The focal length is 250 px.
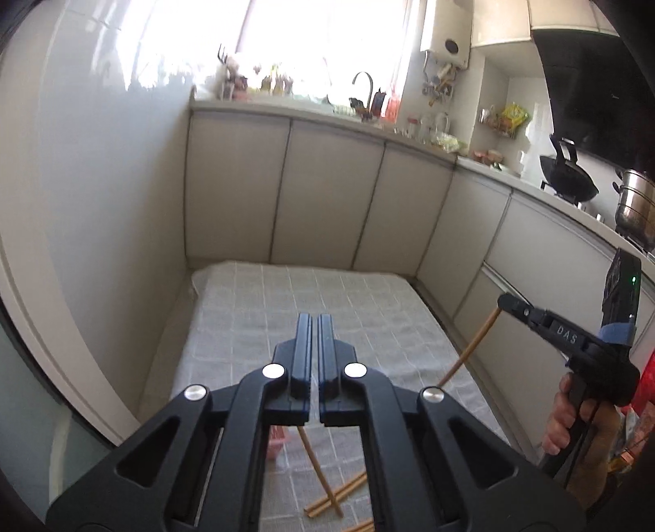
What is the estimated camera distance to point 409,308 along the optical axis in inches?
25.11

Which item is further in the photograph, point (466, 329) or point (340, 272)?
point (466, 329)

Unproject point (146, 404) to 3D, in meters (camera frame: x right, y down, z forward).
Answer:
(-0.472, 0.403, 0.494)

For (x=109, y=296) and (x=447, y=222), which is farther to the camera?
(x=447, y=222)

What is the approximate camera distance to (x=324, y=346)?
0.10 metres

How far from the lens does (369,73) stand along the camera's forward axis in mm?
1274

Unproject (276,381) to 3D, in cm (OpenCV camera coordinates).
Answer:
(-1.3, 4.0, 7.5)

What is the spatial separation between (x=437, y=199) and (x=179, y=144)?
3.800 feet

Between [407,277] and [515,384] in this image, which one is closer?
[515,384]

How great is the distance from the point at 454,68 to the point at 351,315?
5.938 feet

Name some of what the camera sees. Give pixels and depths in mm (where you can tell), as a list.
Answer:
- wok (566, 175)
- chopstick (470, 348)
- white wall (102, 184)
- steel pot (636, 204)
- grey checked cloth (286, 310): 541 mm
- faucet (371, 91): 1169 mm

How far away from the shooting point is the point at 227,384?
345mm

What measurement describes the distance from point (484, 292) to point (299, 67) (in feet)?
5.02

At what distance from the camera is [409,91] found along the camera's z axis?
1.33 metres

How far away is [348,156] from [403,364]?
2.581 ft

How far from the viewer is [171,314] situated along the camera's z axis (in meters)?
0.82

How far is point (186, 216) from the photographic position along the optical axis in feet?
2.93

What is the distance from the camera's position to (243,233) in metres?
1.00
